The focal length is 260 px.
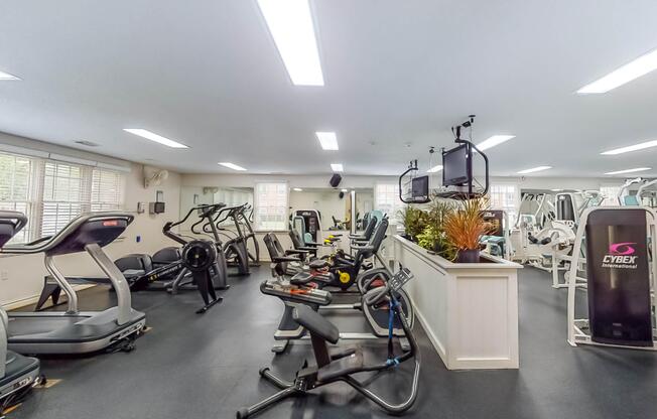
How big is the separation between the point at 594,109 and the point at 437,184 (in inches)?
206

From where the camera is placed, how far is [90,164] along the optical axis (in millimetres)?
4848

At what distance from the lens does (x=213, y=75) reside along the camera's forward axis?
7.12ft

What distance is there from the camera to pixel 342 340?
2834mm

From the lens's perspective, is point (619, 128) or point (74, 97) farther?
point (619, 128)

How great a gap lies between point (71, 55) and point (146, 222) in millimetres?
5289

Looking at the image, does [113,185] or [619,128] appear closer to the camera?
[619,128]

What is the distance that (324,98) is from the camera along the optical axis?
2586mm

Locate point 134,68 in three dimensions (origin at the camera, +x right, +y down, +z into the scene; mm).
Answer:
(-1539, -1115, 2082)

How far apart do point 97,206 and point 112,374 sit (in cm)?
410

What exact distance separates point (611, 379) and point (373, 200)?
6.03m

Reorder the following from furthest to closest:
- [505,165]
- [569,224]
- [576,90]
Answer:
1. [505,165]
2. [569,224]
3. [576,90]

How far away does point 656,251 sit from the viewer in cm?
267

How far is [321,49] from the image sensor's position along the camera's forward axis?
181 centimetres

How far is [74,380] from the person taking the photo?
219cm

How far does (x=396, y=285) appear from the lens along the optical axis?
6.63 ft

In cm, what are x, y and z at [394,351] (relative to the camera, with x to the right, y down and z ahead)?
(66, 142, 263)

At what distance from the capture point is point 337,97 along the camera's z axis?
8.41 ft

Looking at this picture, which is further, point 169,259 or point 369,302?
point 169,259

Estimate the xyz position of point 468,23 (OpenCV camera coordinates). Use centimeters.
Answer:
(84, -111, 157)

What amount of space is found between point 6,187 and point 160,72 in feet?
12.1

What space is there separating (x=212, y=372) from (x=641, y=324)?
418 cm

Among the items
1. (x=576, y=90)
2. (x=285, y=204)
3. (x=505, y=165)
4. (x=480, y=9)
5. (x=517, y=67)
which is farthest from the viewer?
(x=285, y=204)
